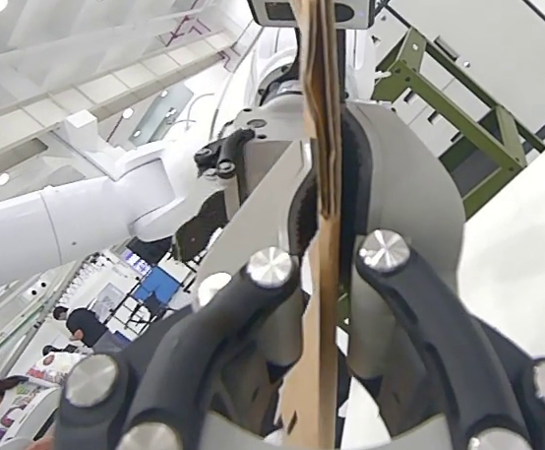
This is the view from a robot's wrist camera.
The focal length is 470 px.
Depth of pixel (440, 35) from the viewer? (in feet) Tell me briefly.
Roughly 4.6 ft.
Give me the range from the camera to pixel (272, 112). (in feet) Tell me briefly.
0.9 ft, roughly.
Farther one, pixel (375, 191) or pixel (237, 129)? Tell me briefly.
Farther: pixel (237, 129)
between pixel (13, 136) and pixel (145, 20) which is further from camera
Tell me briefly.
The farther one is pixel (145, 20).
Can you tell how far pixel (59, 123) is from the camera? (in feet) Tell me briefly.
Looks like 18.9 ft.
